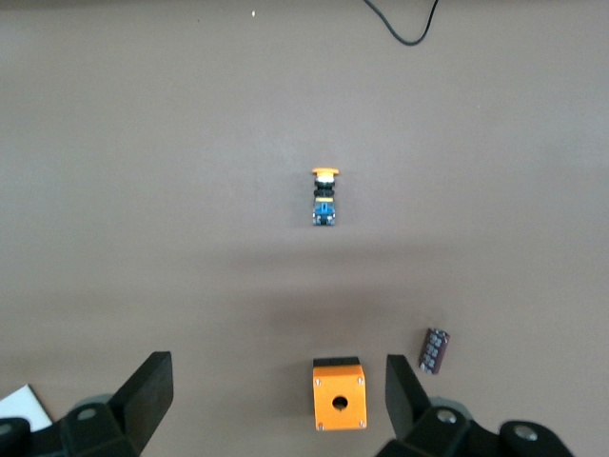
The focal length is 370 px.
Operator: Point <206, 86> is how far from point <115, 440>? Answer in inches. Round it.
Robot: Around 21 inches.
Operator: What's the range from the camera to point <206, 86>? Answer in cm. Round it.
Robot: Somewhere near 54 centimetres.
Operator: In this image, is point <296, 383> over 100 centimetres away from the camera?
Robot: No
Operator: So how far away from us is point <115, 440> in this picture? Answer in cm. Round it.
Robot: It's 9 centimetres away.
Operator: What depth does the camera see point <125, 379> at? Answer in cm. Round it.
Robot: Maybe 58 centimetres.
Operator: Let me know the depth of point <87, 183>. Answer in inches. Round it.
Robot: Approximately 22 inches.
